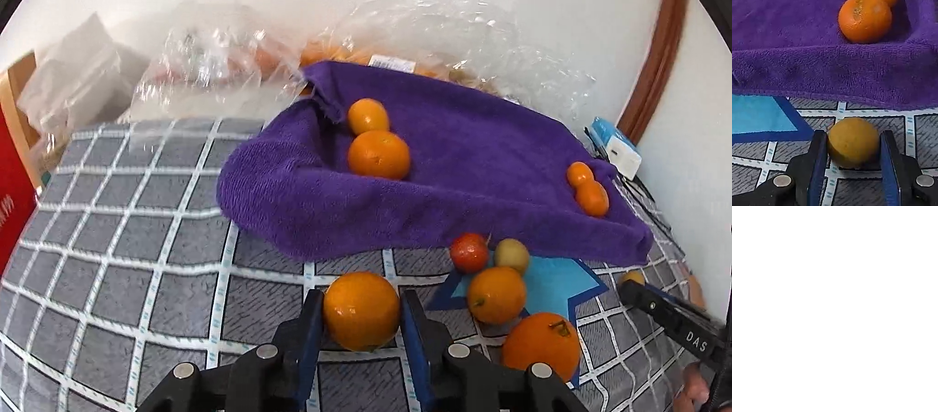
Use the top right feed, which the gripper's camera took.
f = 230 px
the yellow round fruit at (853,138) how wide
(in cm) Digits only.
2.5
